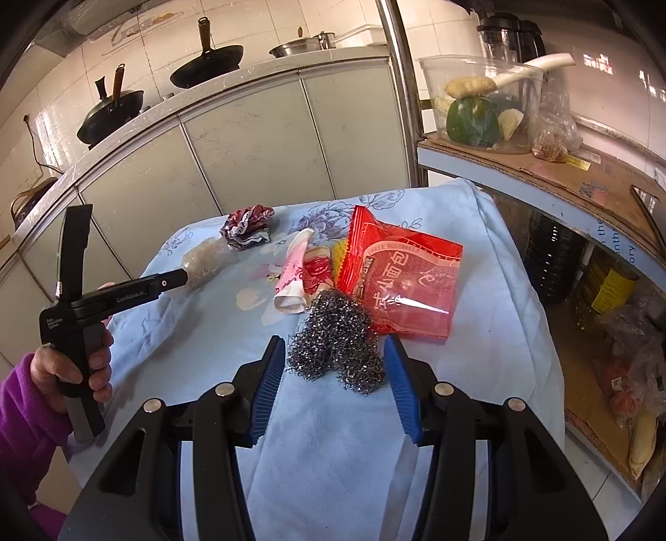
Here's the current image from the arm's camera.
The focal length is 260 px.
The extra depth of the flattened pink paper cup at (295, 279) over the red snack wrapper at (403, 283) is 1.9 in.
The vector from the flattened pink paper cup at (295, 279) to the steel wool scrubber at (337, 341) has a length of 2.9 in.
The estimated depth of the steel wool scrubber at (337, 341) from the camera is 5.8 in.
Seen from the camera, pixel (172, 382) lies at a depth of 7.5 in.
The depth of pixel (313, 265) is 9.2 in.
